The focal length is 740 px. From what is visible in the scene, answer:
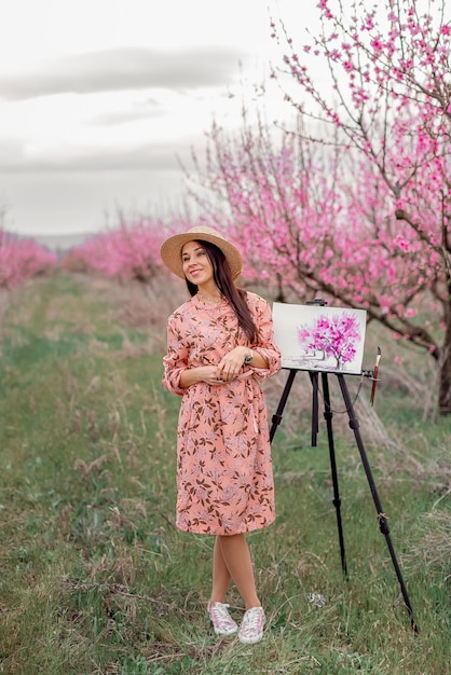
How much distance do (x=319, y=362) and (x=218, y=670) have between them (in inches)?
55.8

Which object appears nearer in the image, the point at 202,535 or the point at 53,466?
the point at 202,535

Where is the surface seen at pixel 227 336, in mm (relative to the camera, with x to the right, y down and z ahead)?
(7, -2, 3230)

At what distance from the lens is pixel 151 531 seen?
4.69 m

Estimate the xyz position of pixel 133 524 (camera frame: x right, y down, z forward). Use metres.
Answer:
(-0.57, 1.16, 4.62)

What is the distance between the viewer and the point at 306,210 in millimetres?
8008

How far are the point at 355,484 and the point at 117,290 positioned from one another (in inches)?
928

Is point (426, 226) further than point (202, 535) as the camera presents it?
Yes

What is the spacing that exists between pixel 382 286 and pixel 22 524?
5.24m

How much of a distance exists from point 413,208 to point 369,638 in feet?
18.1

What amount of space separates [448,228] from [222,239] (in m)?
4.12

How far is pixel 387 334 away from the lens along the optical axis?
11812 millimetres

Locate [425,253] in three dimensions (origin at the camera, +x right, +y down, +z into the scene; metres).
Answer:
(1.88, -0.78, 6.97)

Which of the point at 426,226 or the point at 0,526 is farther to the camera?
the point at 426,226

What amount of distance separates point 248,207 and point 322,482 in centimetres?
352

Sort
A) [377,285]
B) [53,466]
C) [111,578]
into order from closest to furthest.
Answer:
[111,578] → [53,466] → [377,285]

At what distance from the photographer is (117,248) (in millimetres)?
28281

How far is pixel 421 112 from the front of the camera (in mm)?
6762

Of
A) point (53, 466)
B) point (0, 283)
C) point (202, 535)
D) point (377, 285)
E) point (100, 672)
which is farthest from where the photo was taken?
point (0, 283)

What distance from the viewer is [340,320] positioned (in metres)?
3.53

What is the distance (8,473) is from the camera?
19.7 feet

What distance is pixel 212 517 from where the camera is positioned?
125 inches

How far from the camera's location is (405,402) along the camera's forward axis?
7.91m
